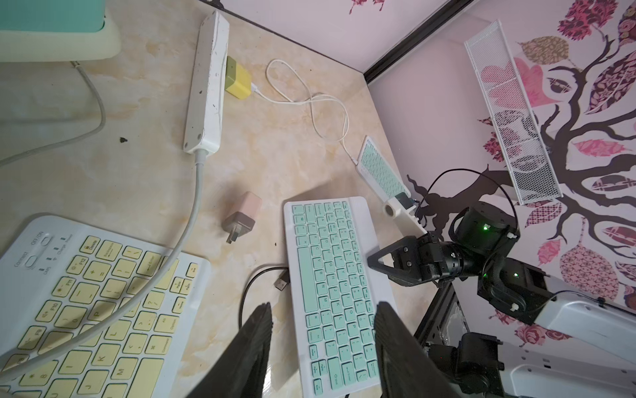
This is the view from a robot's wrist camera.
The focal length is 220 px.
pixel (x=448, y=316) camera range	65.7 cm.
camera depth of pixel (x=157, y=314)	21.9 cm.
lens-to-pixel (x=108, y=189) distance	22.4 cm.
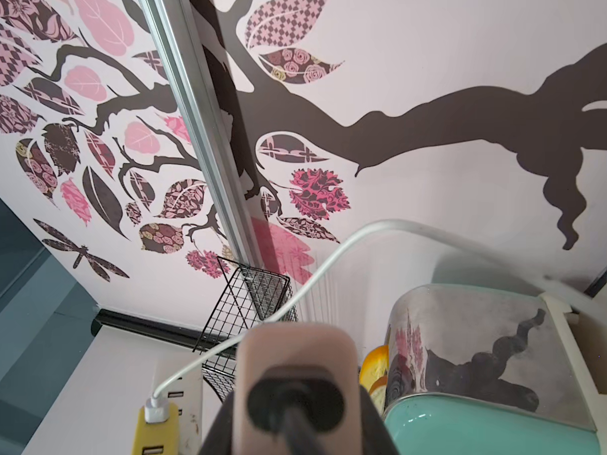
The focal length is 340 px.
pixel (x=40, y=87) camera range	43.2 cm.
camera depth of pixel (x=109, y=116)	43.4 cm.
lens-to-pixel (x=138, y=221) distance	58.4 cm.
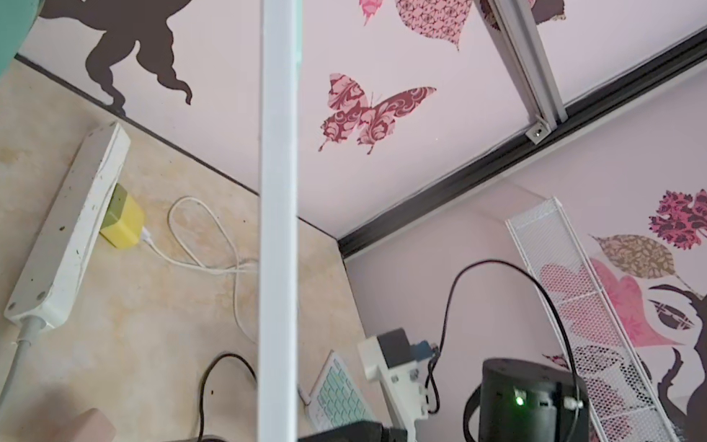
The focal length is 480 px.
pixel (x=184, y=257) camera range	53.0 cm.
camera depth of pixel (x=673, y=243)	79.2 cm.
lens-to-pixel (x=45, y=153) distance	41.3 cm.
